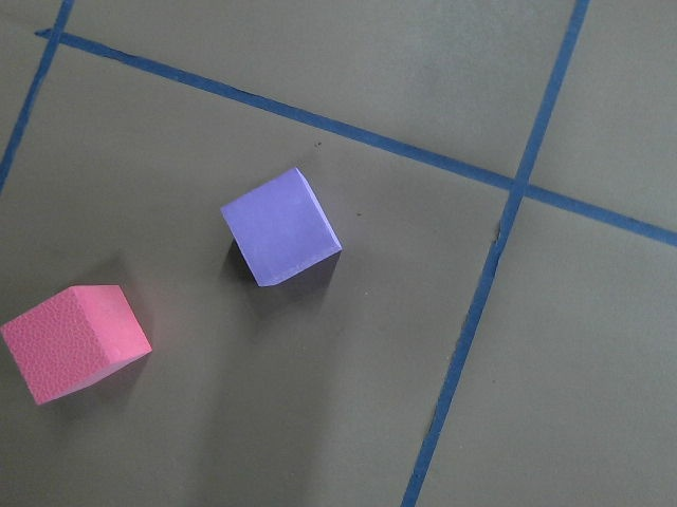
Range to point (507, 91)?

38.0 centimeters

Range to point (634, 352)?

36.3 centimeters

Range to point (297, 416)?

37.8 centimeters

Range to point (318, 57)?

39.1 centimeters

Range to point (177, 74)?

39.8 centimeters

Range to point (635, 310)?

36.5 centimeters

